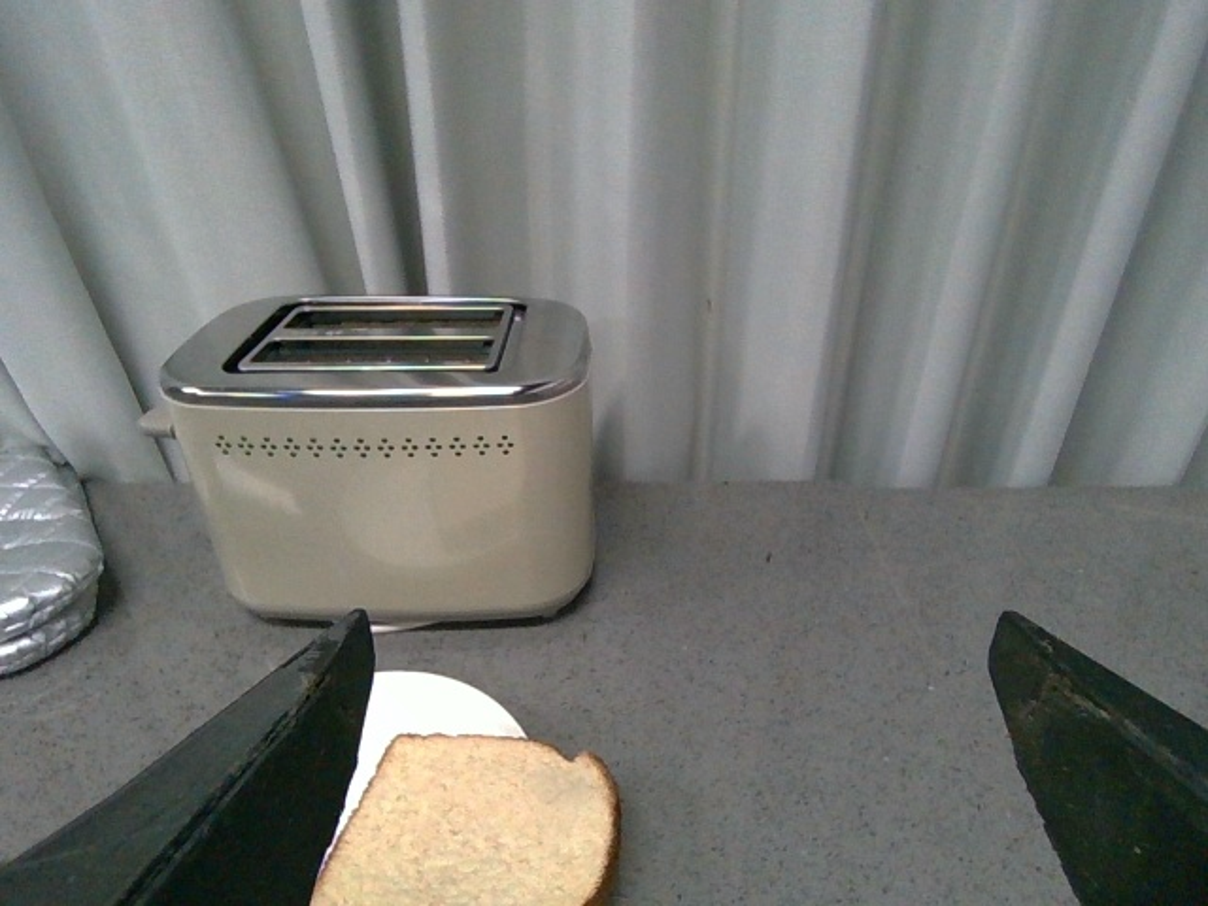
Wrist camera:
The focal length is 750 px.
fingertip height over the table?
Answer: Approx. 281 mm
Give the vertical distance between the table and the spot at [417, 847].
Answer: Approx. 21 mm
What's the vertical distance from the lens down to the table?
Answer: Approx. 351 mm
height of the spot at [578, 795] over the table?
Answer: Approx. 35 mm
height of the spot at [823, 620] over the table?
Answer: Approx. 0 mm
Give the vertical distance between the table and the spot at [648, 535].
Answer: Approx. 0 mm
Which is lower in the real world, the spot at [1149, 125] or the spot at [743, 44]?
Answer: The spot at [1149, 125]
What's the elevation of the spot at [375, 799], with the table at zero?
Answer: Approx. 16 mm
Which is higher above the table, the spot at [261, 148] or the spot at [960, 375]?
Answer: The spot at [261, 148]
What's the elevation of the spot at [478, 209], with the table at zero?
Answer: Approx. 228 mm
